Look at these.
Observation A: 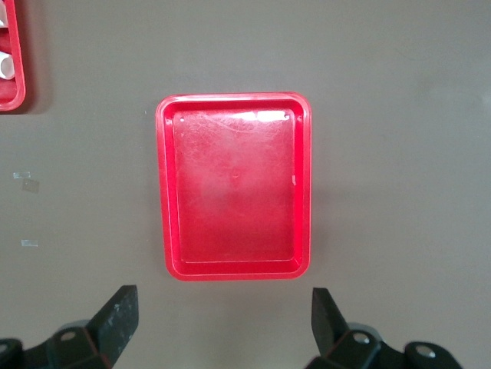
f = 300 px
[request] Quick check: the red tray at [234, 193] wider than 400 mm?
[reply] No.
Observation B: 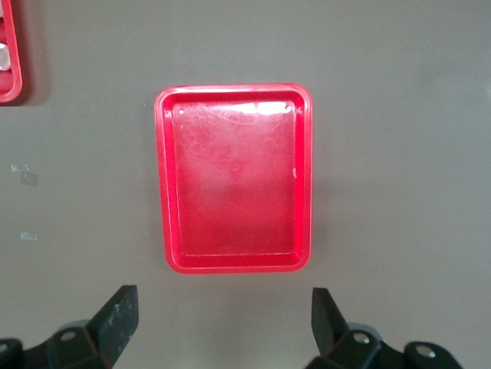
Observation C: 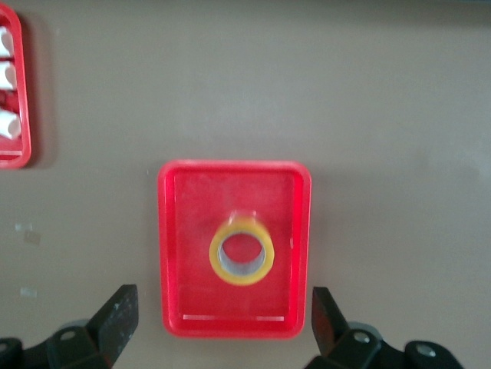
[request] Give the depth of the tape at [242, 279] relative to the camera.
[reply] Approximately 516 mm.
